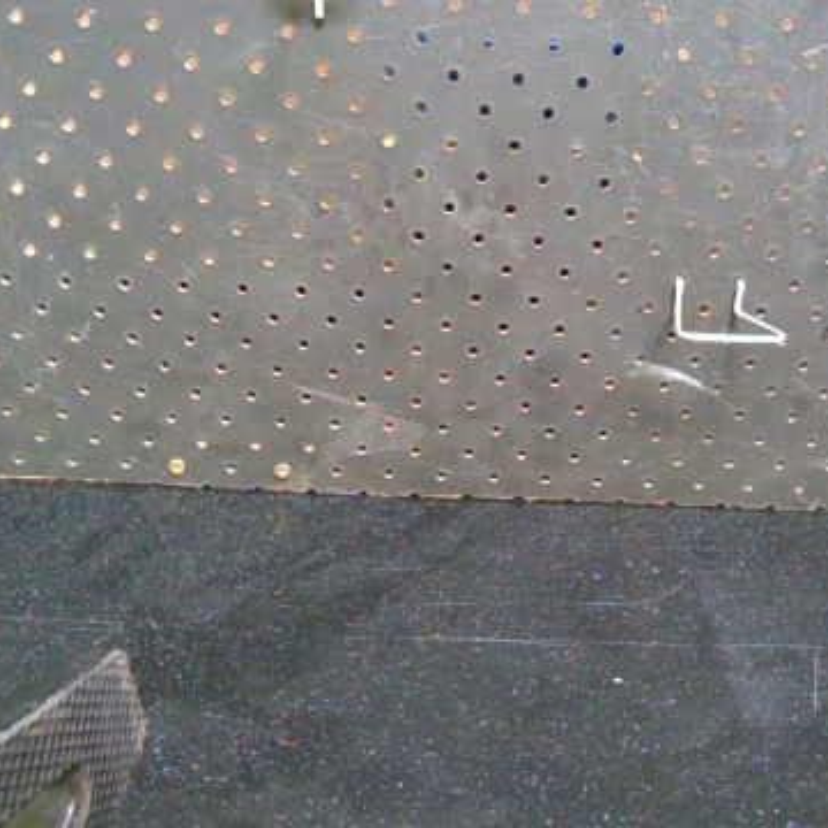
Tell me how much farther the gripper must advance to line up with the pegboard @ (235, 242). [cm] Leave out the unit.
24.3
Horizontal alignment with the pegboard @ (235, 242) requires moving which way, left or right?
left
